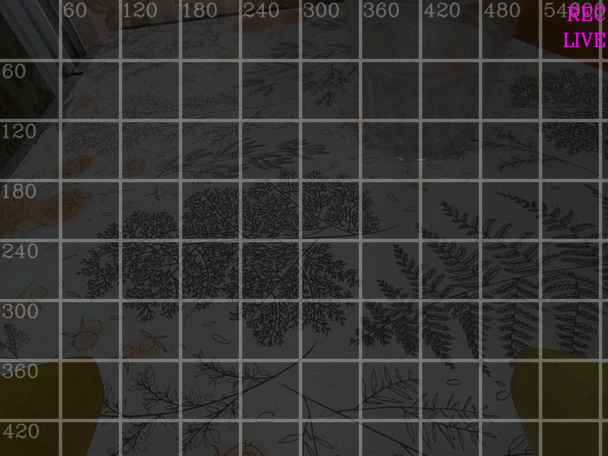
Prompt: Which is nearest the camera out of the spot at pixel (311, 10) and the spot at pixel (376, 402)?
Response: spot at pixel (376, 402)

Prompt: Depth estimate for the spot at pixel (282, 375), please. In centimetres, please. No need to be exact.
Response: 16

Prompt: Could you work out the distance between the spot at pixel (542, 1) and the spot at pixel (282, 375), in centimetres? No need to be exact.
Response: 33

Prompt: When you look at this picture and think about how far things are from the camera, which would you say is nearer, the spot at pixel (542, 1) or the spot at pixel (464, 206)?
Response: spot at pixel (464, 206)

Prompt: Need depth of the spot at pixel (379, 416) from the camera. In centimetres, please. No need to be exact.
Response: 15

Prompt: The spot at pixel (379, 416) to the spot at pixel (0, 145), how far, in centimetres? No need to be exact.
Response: 40

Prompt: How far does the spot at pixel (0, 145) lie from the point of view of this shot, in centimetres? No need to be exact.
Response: 36

